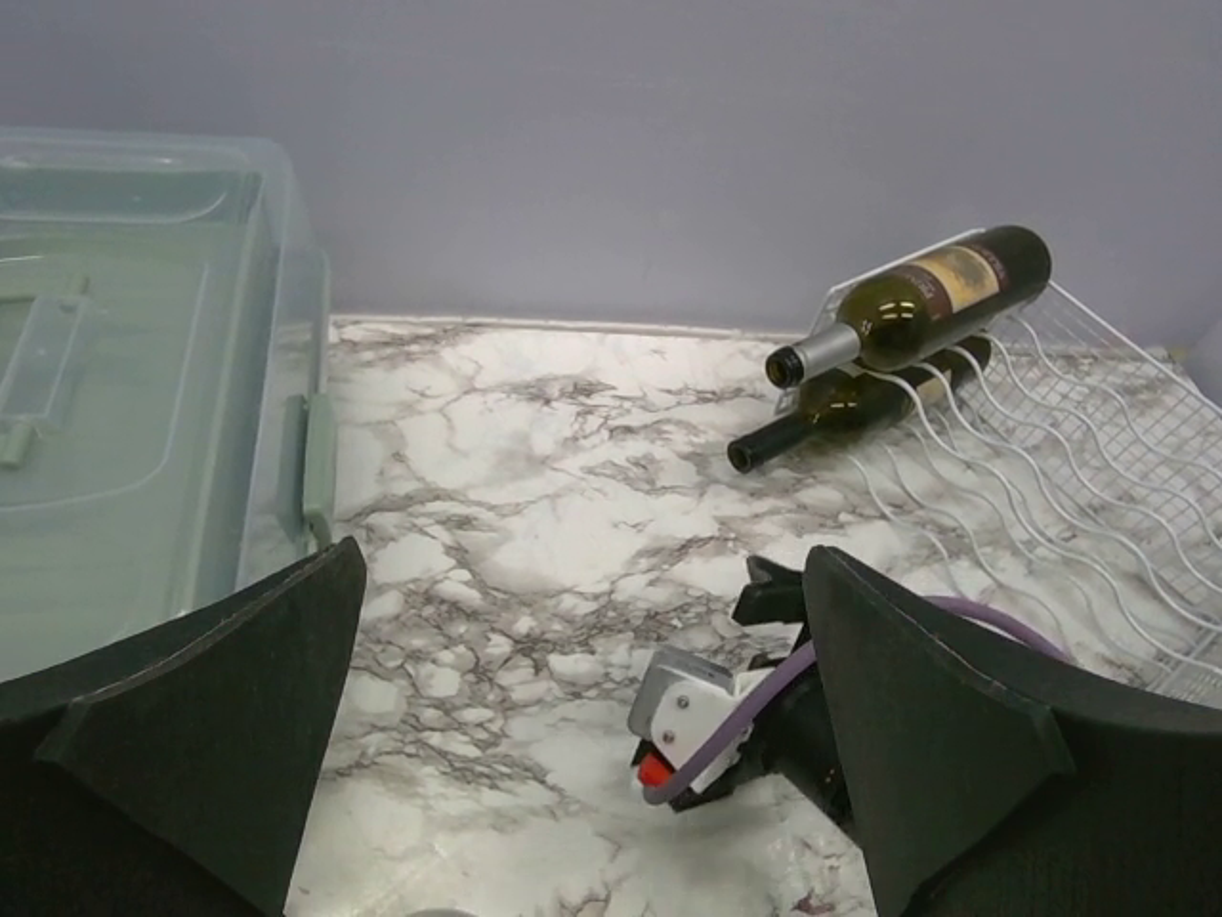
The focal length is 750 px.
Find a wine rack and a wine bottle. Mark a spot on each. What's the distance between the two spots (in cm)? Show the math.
Wine rack: pixel (1075, 457), depth ~ 72.8 cm
Wine bottle: pixel (919, 306), depth ~ 54.6 cm
Difference in the image plane ~ 25.3 cm
Depth difference = 72.8 - 54.6 = 18.2 cm
Total distance = sqrt(difference in the image plane**2 + depth difference**2) = sqrt(25.3**2 + 18.2**2) = 31.2 cm
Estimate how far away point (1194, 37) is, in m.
0.574
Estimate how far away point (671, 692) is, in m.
0.346
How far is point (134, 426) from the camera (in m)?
0.340
